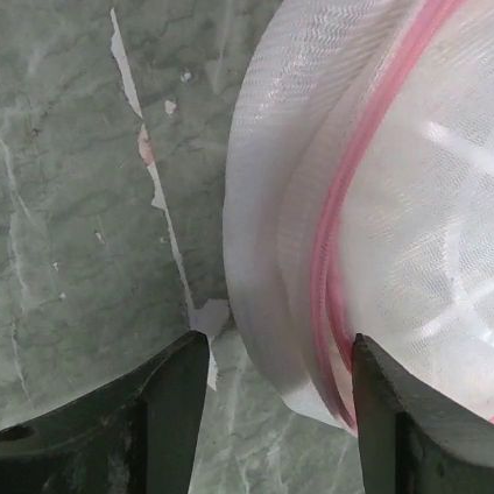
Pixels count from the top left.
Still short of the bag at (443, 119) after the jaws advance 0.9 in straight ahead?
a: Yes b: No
a
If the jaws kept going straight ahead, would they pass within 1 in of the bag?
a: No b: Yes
a
